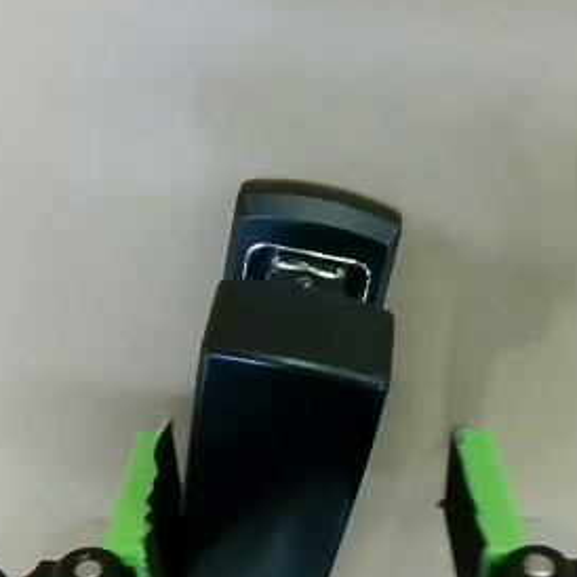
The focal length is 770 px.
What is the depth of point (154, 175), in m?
0.154
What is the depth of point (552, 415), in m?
0.165
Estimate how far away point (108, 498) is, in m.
0.180
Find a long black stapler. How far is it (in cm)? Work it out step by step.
Pixel: (289, 405)
Opposite edges: (190, 431), (367, 460)
Span in the image = sqrt((367 - 190)**2 + (460 - 431)**2) = 179 px
Actual span ~ 2.5 cm
Distance from the camera = focal length * actual span / span in the image = 770 * 2.5 / 179 = 10.8 cm
